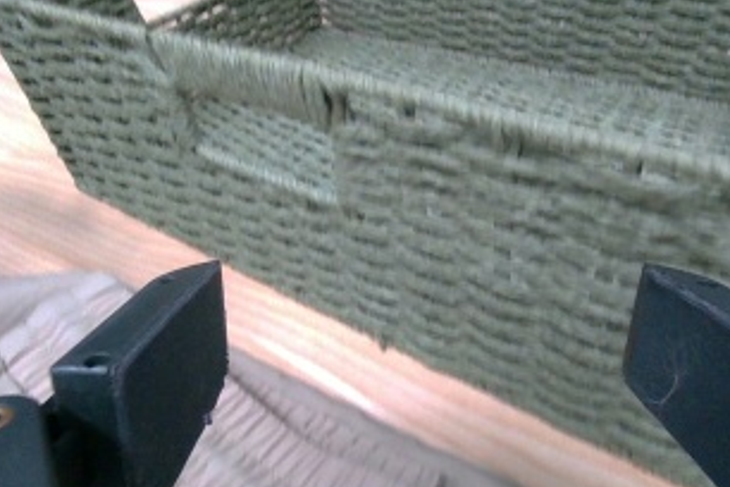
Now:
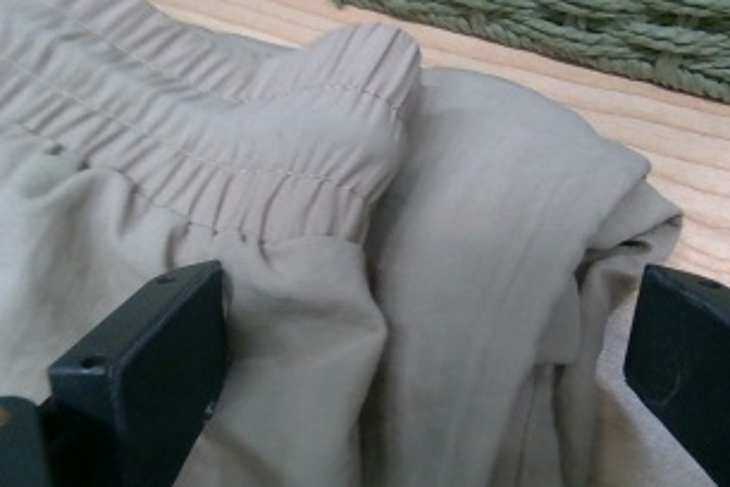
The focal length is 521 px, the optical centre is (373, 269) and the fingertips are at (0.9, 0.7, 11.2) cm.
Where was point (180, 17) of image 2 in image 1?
[257, 345]
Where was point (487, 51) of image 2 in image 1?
[499, 412]
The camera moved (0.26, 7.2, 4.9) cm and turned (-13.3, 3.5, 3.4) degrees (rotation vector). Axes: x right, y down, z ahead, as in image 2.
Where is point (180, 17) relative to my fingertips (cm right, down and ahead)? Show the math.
Same point in image 1: (257, 345)
Lens distortion: small
Without the rotation = (257, 345) rotated by (13.3, -3.5, -3.4) degrees = (225, 231)
Parallax in y = 231 - 17 = 214 px
Pixels from centre = 231 - 269 = -38 px
Depth = (focal length * move down - pixels from centre * move ahead) / parallax = (521 * 7.2 - (-38) * 4.9) / 214 = (3751.2 - (-186.2)) / 214 = 3937.4 / 214 = 18.4 cm
Right of the camera = (x - centre x) * depth / focal length = (180 - 373) * 18.4 / 521 = -6.8 cm
Down from the camera = (y - centre y) * depth / focal length = (17 - 269) * 18.4 / 521 = -8.9 cm
From the fingertips = (right, down, depth) - fingertips = (-6.8, -8.9, 18.4) - (0.9, 0.7, 11.2) = (-7.7, -9.6, 7.2) cm
Would the fingertips close on that exact spot? no
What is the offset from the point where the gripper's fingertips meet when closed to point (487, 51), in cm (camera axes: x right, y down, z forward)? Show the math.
Same point in image 1: (499, 412)
Lens distortion: small
Without the rotation = (499, 412) rotated by (13.3, -3.5, -3.4) degrees = (466, 280)
Parallax in y = 280 - 51 = 229 px
Pixels from centre = 280 - 269 = 11 px
Depth = (focal length * move down - pixels from centre * move ahead) / parallax = (521 * 7.2 - 11 * 4.9) / 229 = (3751.2 - 53.9) / 229 = 3697.3 / 229 = 16.1 cm
Right of the camera = (x - centre x) * depth / focal length = (487 - 373) * 16.1 / 521 = 3.5 cm
Down from the camera = (y - centre y) * depth / focal length = (51 - 269) * 16.1 / 521 = -6.7 cm
From the fingertips = (right, down, depth) - fingertips = (3.5, -6.7, 16.1) - (0.9, 0.7, 11.2) = (2.6, -7.4, 4.9) cm
Would the fingertips close on that exact spot? no
